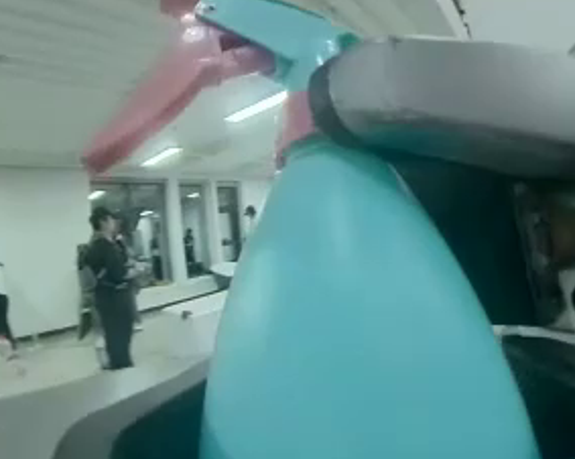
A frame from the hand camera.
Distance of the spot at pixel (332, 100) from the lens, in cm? 6.4cm
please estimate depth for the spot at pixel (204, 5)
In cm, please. 11.2cm
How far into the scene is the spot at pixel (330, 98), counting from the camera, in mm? 64mm
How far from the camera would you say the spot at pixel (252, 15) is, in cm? 10.5cm
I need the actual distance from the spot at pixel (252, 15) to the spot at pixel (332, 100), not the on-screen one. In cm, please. 7.2cm
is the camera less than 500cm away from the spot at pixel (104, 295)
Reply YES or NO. YES
